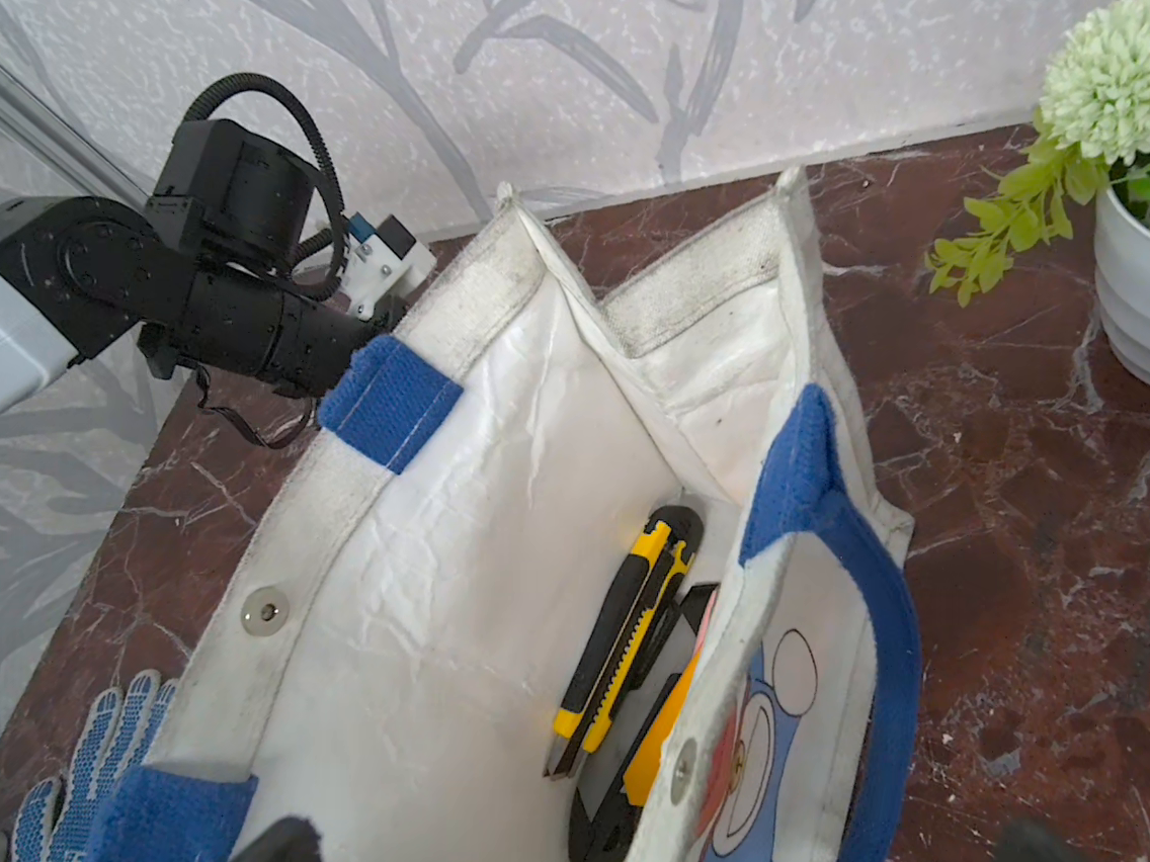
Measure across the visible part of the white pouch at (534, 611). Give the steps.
Real size: about 24.5 cm
Edges: (258, 530), (913, 724)
Size in pixels = sqrt((913 - 258)^2 + (724 - 530)^2) = 683 px
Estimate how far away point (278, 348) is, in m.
0.415
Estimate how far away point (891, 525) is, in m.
0.379
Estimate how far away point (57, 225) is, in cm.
32.8
